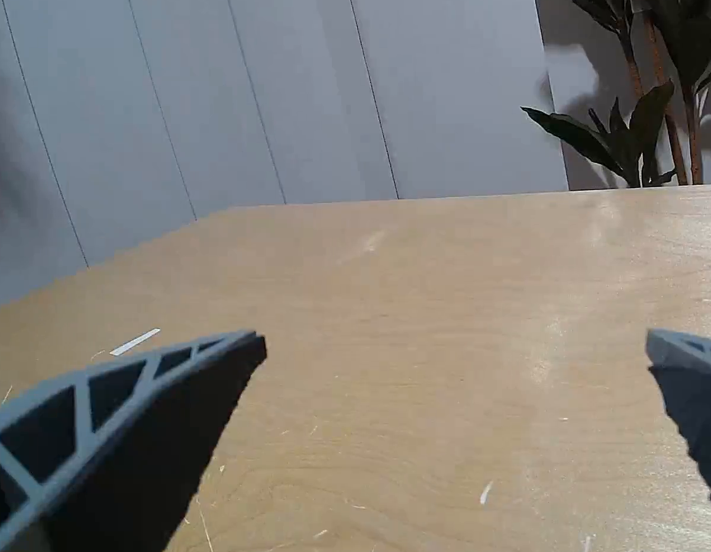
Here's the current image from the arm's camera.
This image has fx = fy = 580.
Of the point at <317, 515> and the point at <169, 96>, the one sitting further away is the point at <169, 96>.
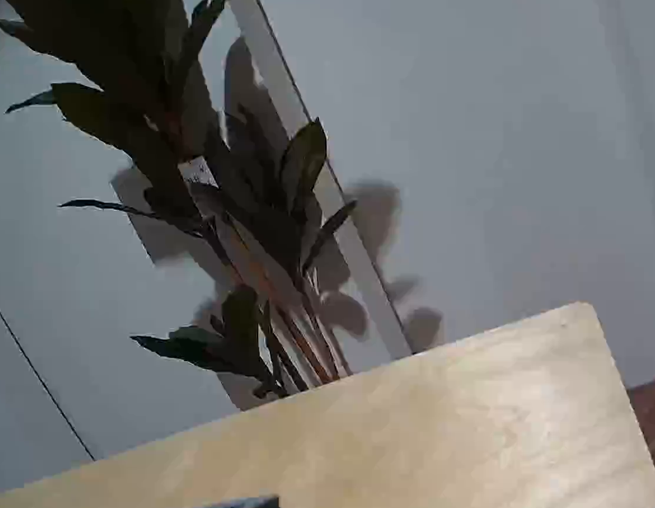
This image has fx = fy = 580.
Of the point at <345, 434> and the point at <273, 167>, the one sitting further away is the point at <273, 167>.
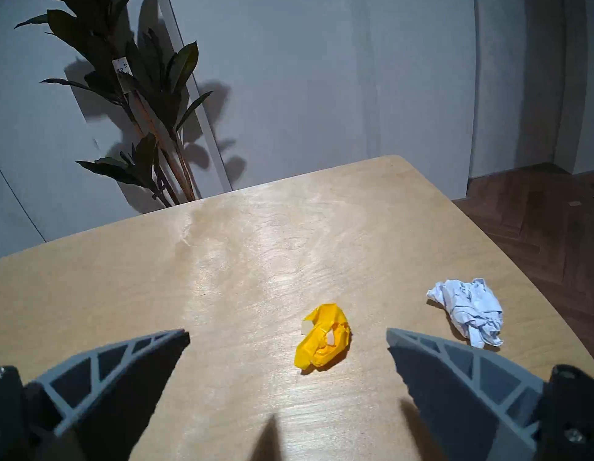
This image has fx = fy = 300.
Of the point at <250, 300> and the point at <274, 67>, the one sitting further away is the point at <274, 67>.
